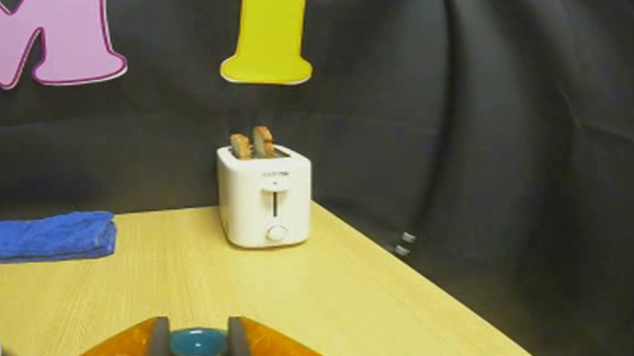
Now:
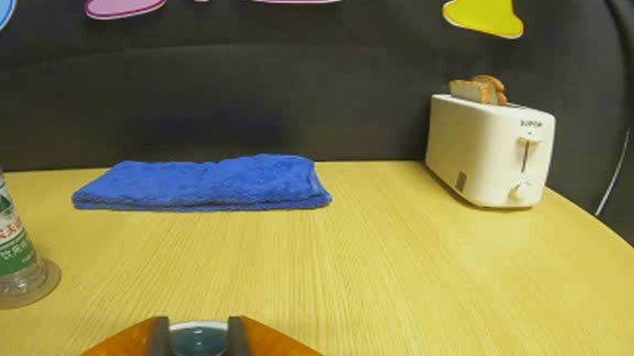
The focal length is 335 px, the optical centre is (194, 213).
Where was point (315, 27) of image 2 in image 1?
[103, 101]
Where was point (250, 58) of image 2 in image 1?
[51, 134]
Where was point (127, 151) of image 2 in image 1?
out of view
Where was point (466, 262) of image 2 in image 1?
[209, 298]
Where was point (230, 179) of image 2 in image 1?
[38, 237]
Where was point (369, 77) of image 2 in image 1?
[153, 137]
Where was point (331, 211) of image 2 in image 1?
[111, 260]
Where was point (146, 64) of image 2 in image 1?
out of view
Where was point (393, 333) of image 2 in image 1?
hidden
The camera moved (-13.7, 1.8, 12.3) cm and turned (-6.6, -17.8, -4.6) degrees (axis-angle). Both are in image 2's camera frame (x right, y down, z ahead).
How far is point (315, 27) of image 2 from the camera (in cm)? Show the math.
In image 1: (103, 101)
Lens distortion: too large to triangulate
Estimated depth: about 34.6 cm
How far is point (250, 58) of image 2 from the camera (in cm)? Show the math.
In image 1: (51, 134)
Lens distortion: too large to triangulate
Estimated depth: about 39.9 cm
